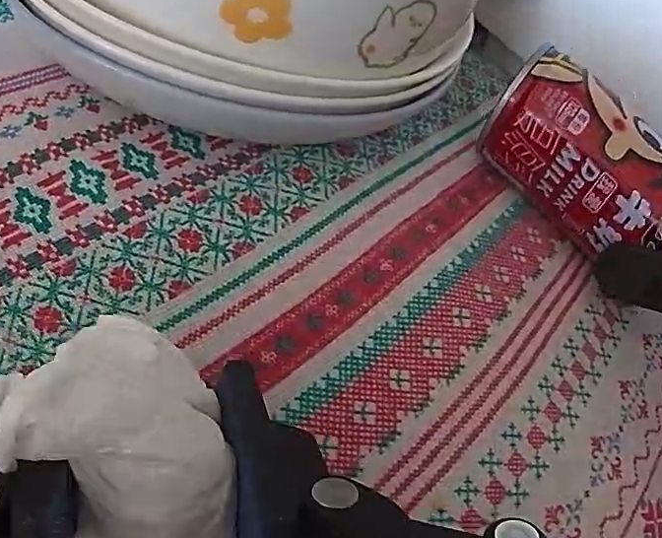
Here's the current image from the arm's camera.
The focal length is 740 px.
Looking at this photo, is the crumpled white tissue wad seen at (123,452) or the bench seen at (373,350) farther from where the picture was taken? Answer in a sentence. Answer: For the crumpled white tissue wad seen at (123,452) versus the bench seen at (373,350), the deeper object is the bench.
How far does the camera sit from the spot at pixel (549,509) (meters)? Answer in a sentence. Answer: The spot at pixel (549,509) has a depth from the camera of 0.157 meters.
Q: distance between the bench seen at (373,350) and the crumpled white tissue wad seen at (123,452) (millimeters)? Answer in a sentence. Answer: The 3D distance between the bench seen at (373,350) and the crumpled white tissue wad seen at (123,452) comes to 94 millimeters.
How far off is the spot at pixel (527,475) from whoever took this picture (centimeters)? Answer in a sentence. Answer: From where the picture was taken, the spot at pixel (527,475) is about 16.0 centimeters away.
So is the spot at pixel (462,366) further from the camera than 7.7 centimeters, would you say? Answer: Yes
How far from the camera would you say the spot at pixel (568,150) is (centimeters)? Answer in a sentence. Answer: Relative to the camera, the spot at pixel (568,150) sits at a depth of 19.6 centimeters.
